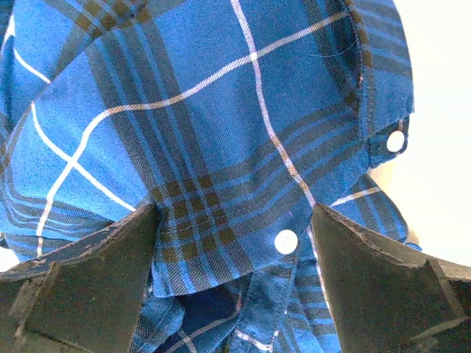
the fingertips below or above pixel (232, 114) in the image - below
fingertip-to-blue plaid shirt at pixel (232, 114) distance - 48 mm
